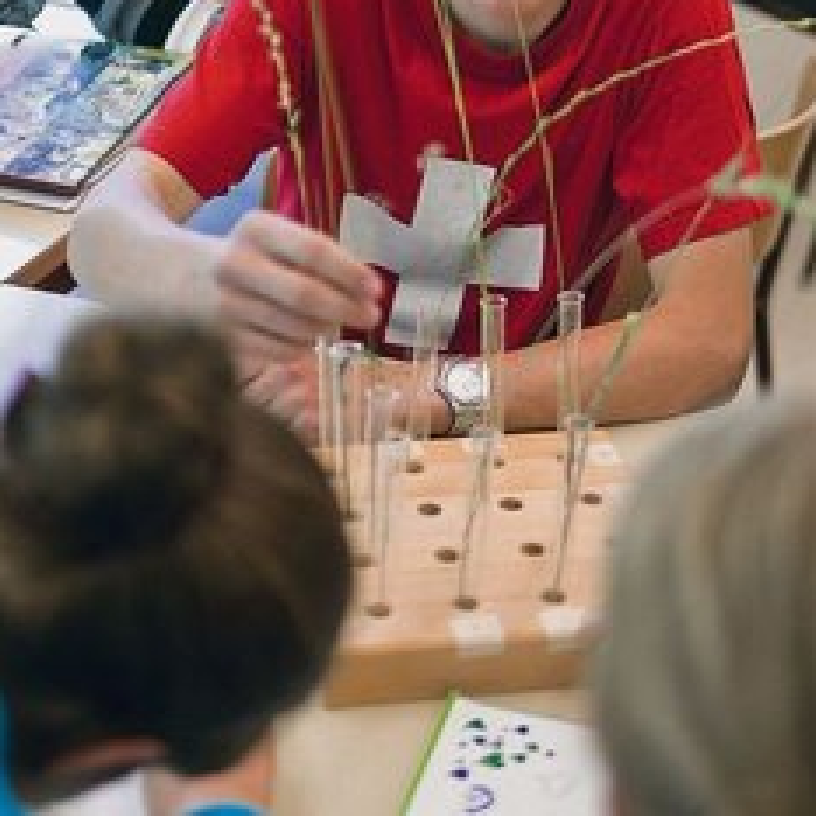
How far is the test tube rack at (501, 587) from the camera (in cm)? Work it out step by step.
Endpoints: (324, 703), (634, 463)
True size ~ 25.7 cm
Size in the image = sqrt((634 - 324)**2 + (703 - 463)**2) = 392 px
Focal length ~ 1870 px
Depth = focal length * true size / size in the image = 1870 * 25.7 / 392 = 122.6 cm
